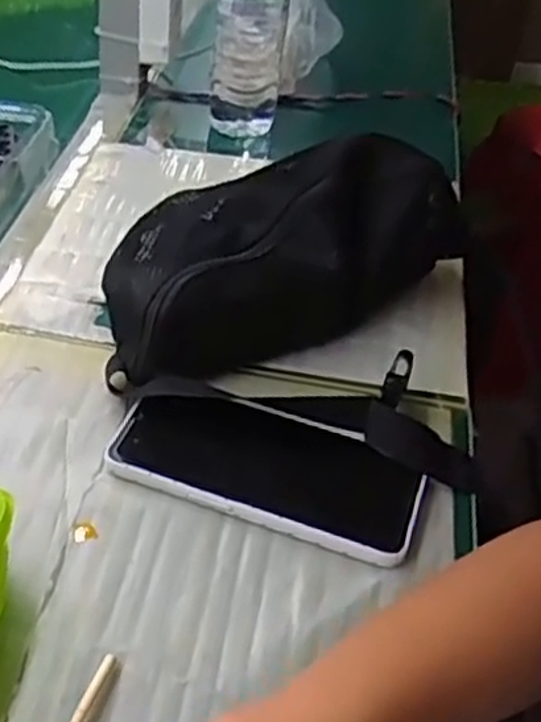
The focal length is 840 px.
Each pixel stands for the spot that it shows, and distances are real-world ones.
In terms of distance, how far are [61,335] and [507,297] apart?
125.7 cm

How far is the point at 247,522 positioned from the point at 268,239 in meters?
0.184

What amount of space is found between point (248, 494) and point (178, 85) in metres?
0.576

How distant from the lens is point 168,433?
468 millimetres

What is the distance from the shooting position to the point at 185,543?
42.9cm

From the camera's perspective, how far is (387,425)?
474 mm

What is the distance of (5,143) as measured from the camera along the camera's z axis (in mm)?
695

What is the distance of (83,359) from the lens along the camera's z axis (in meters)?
0.522

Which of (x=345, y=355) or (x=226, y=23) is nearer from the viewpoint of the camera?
(x=345, y=355)

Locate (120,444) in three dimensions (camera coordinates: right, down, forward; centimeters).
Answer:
(-8.3, 4.7, 45.8)

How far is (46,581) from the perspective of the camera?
0.397m

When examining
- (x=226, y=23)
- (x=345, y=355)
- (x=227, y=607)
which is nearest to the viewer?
(x=227, y=607)

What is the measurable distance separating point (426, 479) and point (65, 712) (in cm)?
23.1

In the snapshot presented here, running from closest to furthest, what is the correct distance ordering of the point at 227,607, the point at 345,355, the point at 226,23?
1. the point at 227,607
2. the point at 345,355
3. the point at 226,23

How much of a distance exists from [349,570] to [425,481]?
0.076m

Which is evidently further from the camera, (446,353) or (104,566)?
(446,353)

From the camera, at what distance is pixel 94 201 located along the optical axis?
68.4 centimetres

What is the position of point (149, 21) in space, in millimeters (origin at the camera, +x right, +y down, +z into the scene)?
(-113, -307, 782)

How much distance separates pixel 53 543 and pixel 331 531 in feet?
0.466

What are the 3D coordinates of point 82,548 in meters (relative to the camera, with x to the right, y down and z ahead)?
(-0.096, 0.096, 0.414)

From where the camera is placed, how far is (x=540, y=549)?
387 mm

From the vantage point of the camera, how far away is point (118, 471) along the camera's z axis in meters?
0.451
